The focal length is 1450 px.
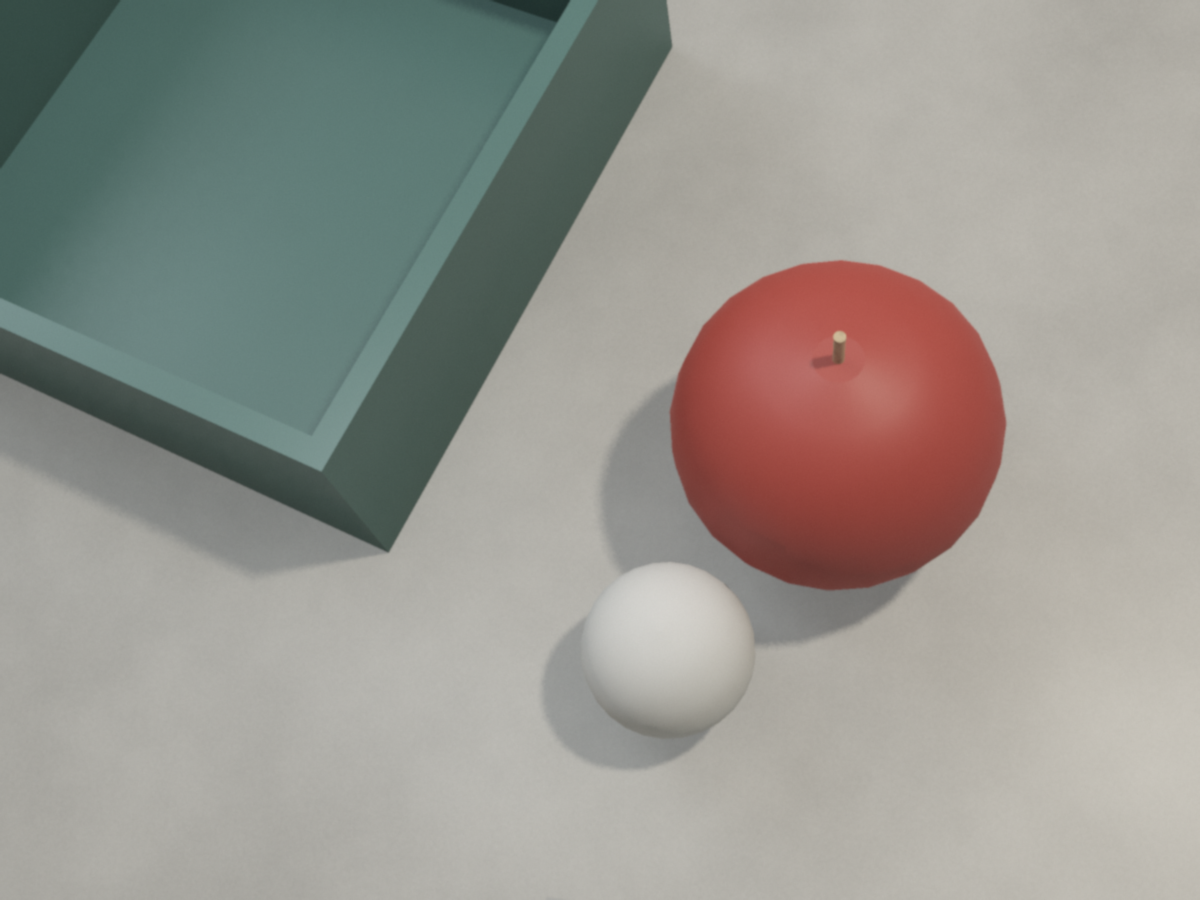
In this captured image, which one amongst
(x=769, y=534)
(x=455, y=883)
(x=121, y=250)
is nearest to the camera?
(x=769, y=534)

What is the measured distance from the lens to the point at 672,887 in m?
0.330

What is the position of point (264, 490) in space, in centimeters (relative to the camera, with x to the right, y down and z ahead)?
(-8.6, 1.0, 37.3)

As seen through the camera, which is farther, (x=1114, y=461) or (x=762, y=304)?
(x=1114, y=461)

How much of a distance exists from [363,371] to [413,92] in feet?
0.419

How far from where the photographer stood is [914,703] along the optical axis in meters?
0.338

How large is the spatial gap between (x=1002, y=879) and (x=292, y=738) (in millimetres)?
170

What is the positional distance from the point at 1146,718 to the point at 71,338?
26.3cm

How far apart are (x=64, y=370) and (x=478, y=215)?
0.109 m

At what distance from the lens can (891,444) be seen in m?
0.295

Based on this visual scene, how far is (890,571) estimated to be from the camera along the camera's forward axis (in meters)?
0.314

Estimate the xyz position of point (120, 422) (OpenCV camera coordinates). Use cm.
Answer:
(-12.7, -0.7, 38.4)

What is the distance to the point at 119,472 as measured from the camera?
388mm

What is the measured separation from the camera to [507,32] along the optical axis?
1.391 ft

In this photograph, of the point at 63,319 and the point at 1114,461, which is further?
the point at 63,319

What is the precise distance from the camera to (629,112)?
16.01 inches

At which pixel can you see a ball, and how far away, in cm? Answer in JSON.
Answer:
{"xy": [668, 650], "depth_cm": 31.1}

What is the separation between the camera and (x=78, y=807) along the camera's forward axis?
0.354m
